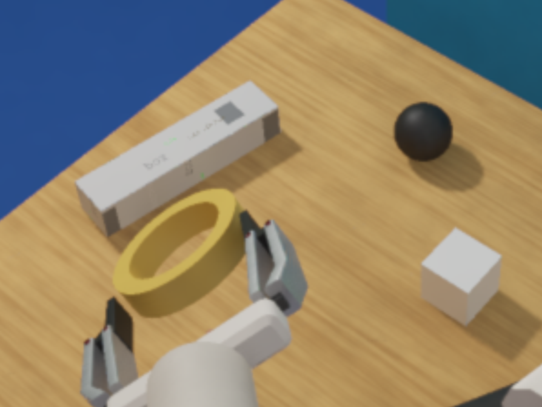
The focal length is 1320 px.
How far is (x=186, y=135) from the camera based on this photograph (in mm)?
1243

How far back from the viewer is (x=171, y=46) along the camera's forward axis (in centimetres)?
254.9

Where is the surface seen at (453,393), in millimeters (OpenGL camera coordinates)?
(151, -157, -1092)

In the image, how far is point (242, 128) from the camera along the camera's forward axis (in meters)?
1.245

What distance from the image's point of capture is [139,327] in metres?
1.157

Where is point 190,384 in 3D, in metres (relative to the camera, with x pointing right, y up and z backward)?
(-0.044, -0.099, -0.735)

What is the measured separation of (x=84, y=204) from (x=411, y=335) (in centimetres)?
32.7

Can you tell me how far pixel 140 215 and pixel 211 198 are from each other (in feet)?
0.970

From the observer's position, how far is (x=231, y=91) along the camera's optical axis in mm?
1275

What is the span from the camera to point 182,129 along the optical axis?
124.8cm

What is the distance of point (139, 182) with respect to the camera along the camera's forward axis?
1.210 meters

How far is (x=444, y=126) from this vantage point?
3.993 ft
